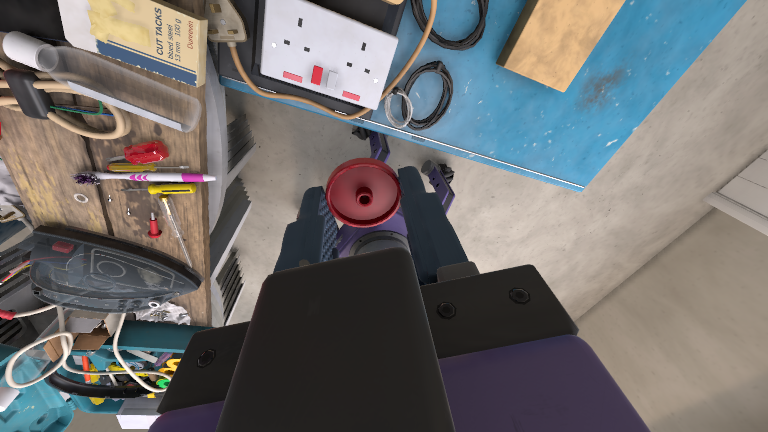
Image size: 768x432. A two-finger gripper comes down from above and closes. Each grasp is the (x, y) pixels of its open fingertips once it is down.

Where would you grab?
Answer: [[137, 133], [160, 165]]

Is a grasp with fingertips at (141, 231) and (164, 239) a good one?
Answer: No

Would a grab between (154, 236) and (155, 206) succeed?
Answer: Yes

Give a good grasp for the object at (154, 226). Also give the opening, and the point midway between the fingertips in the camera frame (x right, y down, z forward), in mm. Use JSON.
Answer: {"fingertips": [[143, 218], [168, 228]], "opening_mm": 34, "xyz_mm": [-360, 12, 437]}

